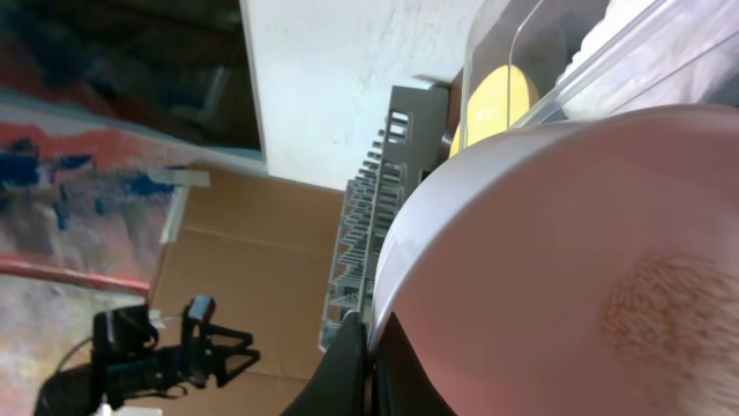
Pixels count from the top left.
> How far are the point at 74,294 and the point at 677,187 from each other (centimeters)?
Roughly 141.9 centimeters.
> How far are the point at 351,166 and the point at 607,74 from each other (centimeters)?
Roughly 87.7 centimeters.
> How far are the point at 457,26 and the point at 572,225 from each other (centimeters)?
Roughly 49.2 centimeters.
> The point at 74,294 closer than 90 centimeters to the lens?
Nope.
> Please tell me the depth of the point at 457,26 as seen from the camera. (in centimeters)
Roughly 53.1 centimeters.
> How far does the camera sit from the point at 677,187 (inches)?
Roughly 4.2 inches.
